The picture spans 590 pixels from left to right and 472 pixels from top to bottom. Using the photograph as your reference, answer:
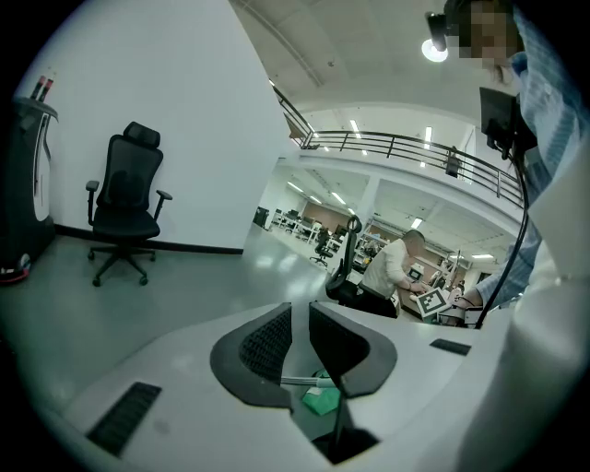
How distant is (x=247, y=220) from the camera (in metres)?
1.957

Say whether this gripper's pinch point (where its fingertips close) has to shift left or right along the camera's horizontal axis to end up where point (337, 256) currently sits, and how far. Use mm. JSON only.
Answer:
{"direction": "right", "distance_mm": 853}

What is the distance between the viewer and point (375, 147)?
279.5 cm

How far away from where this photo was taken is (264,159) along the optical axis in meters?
1.712

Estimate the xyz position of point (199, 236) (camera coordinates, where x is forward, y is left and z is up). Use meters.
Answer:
(1.533, 1.226, -0.009)

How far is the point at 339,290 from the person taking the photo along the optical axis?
1.210m

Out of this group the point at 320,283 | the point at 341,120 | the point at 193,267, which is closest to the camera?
the point at 193,267

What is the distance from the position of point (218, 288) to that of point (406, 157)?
408.2 centimetres

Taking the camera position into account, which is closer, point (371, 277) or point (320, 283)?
point (371, 277)

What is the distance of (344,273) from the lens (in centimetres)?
121.6

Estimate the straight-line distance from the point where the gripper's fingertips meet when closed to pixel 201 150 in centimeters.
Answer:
171.2

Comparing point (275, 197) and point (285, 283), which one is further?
point (275, 197)

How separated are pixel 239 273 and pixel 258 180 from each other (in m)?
1.259

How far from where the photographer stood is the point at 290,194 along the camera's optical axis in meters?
5.451

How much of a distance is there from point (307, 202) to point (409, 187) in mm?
4198

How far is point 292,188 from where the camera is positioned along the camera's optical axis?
5408mm

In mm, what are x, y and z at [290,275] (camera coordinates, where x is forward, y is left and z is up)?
(2254, 114, -656)

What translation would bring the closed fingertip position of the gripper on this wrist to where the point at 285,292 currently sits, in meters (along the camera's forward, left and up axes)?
(1.562, 0.164, -0.664)

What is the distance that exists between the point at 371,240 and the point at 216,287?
2978mm

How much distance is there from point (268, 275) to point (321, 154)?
332.7cm

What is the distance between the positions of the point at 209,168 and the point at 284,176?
3.811 meters

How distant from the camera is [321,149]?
3615 mm

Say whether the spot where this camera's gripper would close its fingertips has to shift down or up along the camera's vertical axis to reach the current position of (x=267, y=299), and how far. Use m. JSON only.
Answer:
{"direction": "down", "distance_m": 0.627}

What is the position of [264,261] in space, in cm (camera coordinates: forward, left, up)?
(233.3, 57.7, -44.2)

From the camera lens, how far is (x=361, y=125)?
3.958 m

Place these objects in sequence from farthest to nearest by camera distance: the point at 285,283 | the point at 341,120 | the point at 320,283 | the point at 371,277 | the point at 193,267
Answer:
the point at 341,120
the point at 320,283
the point at 285,283
the point at 193,267
the point at 371,277

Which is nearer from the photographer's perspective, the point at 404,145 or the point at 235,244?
the point at 235,244
